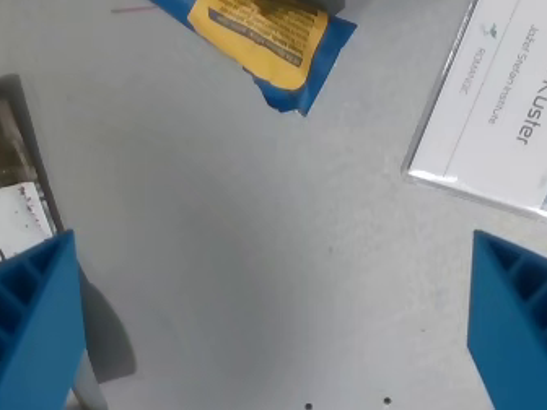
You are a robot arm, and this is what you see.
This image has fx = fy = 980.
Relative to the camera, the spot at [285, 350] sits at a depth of 17 in.
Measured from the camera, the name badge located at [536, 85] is 15 in away.
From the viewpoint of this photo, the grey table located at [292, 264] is 17 in away.
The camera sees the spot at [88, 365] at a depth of 17 in.
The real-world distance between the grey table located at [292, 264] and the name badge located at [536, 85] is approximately 5 in.
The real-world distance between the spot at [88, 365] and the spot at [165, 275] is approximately 2 in.
